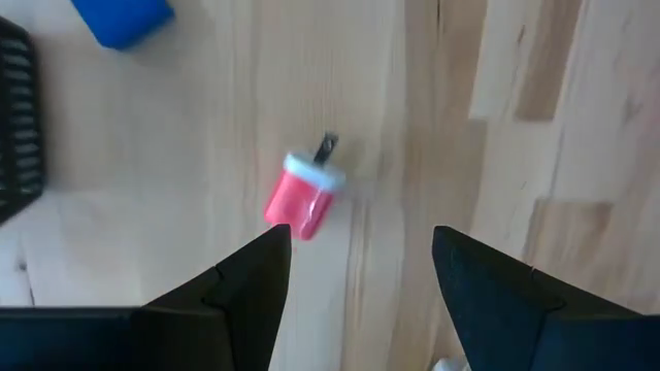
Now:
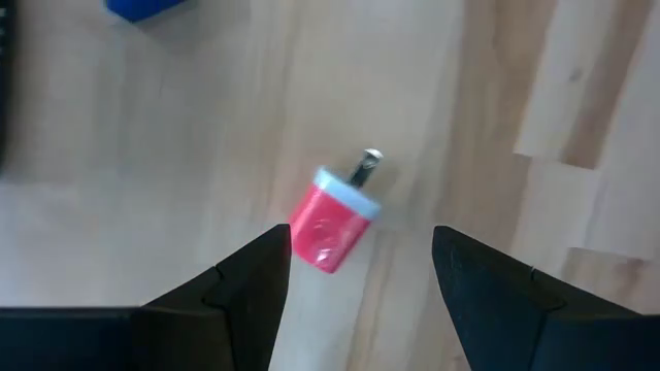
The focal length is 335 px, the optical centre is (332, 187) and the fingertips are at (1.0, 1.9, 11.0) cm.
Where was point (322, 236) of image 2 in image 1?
[295, 211]
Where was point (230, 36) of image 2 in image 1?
[202, 48]
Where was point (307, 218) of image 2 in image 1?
[281, 198]
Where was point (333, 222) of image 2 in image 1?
[303, 198]
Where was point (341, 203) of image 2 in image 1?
[308, 182]
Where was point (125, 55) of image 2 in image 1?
[121, 79]
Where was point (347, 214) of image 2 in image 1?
[313, 191]
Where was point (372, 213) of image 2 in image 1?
[337, 186]
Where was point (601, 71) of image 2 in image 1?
[546, 28]
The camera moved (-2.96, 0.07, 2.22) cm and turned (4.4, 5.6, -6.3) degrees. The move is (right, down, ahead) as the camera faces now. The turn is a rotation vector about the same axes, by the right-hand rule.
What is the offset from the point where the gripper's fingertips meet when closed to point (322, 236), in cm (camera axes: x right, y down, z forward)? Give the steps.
Match in image 1: (295, 211)
Lens distortion: small
With the camera's turn undone = (295, 211) rotated by (-4.4, -5.6, 6.3) degrees = (257, 231)
Disparity in x = 257 - 322 = -65 px
Pixels from centre = 257 - 332 = -75 px
Depth = (focal length * move right - pixels from centre * move ahead) / disparity = (335 * (-2.96) - (-75) * 2.22) / (-65) = (-991.6 - (-166.5)) / (-65) = -825.1 / (-65) = 12.7 cm
Right of the camera = (x - centre x) * depth / focal length = (322 - 332) * 12.7 / 335 = -0.4 cm
Down from the camera = (y - centre y) * depth / focal length = (236 - 187) * 12.7 / 335 = 1.9 cm
From the fingertips = (right, down, depth) - fingertips = (-0.4, 1.9, 12.7) - (1.0, 1.9, 11.0) = (-1.4, 0.0, 1.7) cm
Between the fingers? no
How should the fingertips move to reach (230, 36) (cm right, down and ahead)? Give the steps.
Match in image 1: (202, 48)
Lens distortion: small
With the camera's turn undone = (202, 48) rotated by (-4.4, -5.6, 6.3) degrees = (183, 57)
Disparity in x = 183 - 230 = -47 px
Pixels from centre = 183 - 332 = -149 px
Depth = (focal length * move right - pixels from centre * move ahead) / disparity = (335 * (-2.96) - (-149) * 2.22) / (-47) = (-991.6 - (-330.78)) / (-47) = -660.82 / (-47) = 14.1 cm
Right of the camera = (x - centre x) * depth / focal length = (230 - 332) * 14.1 / 335 = -4.3 cm
Down from the camera = (y - centre y) * depth / focal length = (36 - 187) * 14.1 / 335 = -6.4 cm
From the fingertips = (right, down, depth) - fingertips = (-4.3, -6.4, 14.1) - (1.0, 1.9, 11.0) = (-5.3, -8.3, 3.1) cm
Between the fingers? no
